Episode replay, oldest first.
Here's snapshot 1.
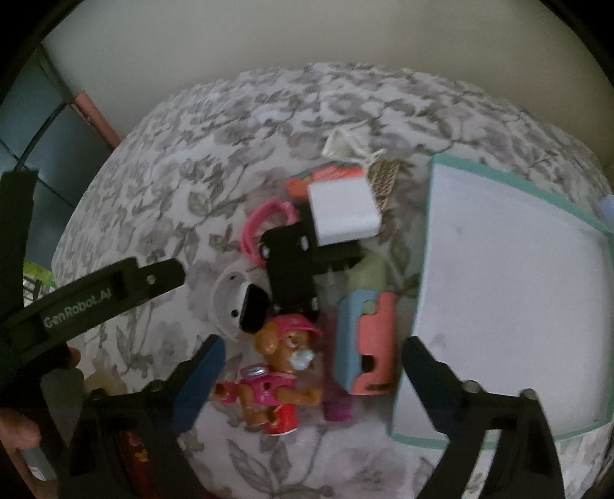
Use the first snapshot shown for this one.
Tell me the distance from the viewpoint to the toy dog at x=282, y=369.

13 centimetres

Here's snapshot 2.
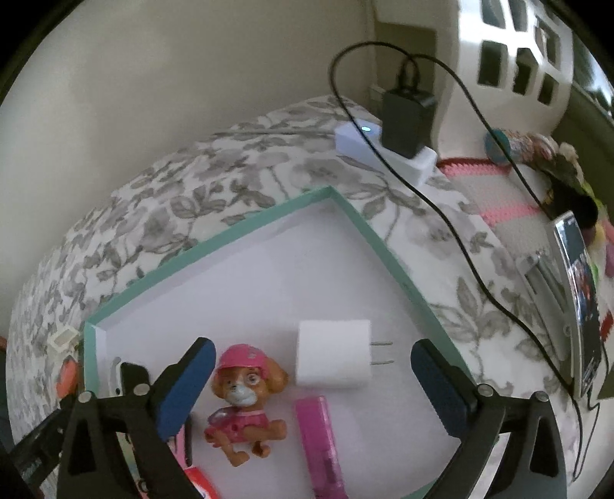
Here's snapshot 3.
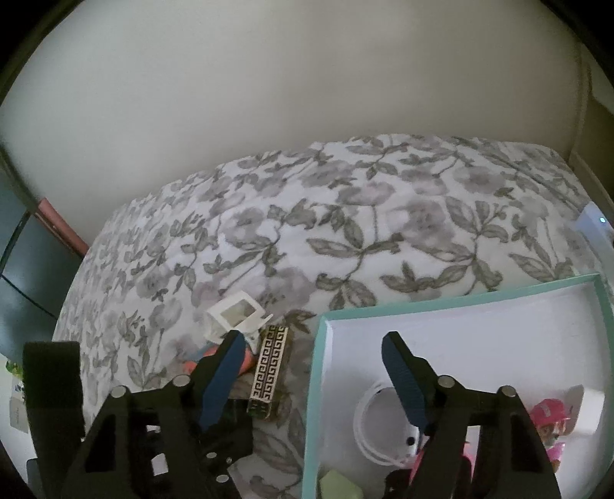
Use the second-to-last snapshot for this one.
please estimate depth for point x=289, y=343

16 centimetres

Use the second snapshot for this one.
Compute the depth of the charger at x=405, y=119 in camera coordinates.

17 centimetres

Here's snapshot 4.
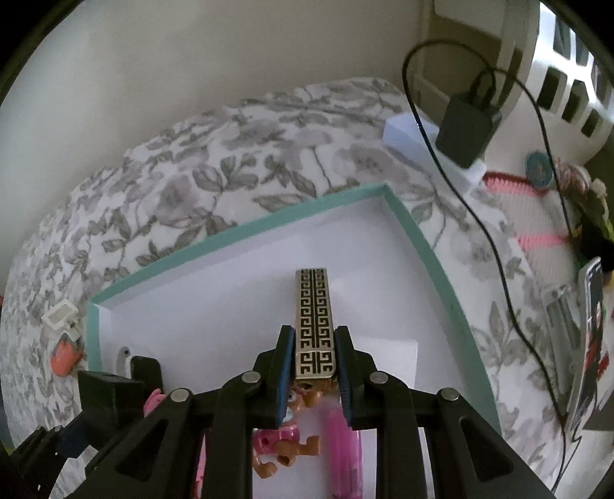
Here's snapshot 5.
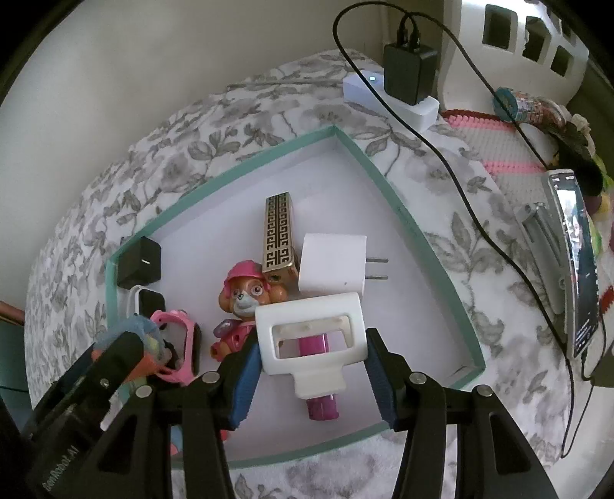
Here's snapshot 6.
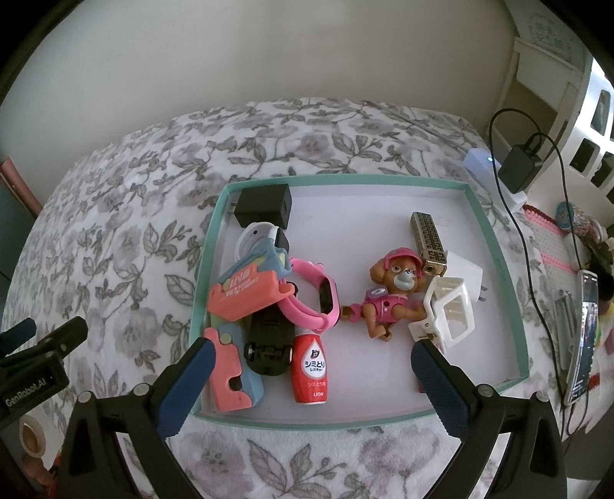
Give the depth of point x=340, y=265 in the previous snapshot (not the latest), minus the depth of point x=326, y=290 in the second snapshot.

-3 centimetres

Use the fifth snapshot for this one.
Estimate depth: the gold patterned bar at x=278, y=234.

16 centimetres

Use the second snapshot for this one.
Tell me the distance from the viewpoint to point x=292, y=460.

12 centimetres

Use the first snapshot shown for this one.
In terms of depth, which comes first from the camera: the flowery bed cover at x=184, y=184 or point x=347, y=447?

Point x=347, y=447

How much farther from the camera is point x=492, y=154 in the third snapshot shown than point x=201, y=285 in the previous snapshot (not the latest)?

5 centimetres

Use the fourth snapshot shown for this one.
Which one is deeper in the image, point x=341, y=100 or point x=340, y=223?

Point x=341, y=100

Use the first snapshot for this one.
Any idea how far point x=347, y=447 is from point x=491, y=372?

12 centimetres

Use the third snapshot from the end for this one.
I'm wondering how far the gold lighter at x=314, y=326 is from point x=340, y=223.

10 centimetres

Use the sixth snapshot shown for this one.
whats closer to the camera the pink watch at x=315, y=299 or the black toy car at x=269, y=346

The black toy car

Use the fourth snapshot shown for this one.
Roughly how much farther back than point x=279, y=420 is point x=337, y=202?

10 centimetres

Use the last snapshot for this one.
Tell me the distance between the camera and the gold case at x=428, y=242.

19 centimetres

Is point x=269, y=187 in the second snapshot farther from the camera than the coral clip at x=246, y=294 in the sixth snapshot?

Yes

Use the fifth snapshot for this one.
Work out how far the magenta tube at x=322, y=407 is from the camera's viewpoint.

14 centimetres

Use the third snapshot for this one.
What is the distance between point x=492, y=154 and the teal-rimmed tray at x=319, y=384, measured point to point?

38 centimetres

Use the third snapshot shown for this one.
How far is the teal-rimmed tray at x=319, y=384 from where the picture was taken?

15 centimetres

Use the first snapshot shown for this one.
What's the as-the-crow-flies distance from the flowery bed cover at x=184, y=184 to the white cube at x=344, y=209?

25 centimetres

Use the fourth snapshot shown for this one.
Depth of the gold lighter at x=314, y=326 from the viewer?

12 centimetres

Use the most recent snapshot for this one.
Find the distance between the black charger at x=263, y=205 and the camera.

22 centimetres

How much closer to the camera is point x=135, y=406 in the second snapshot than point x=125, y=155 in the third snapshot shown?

41 centimetres

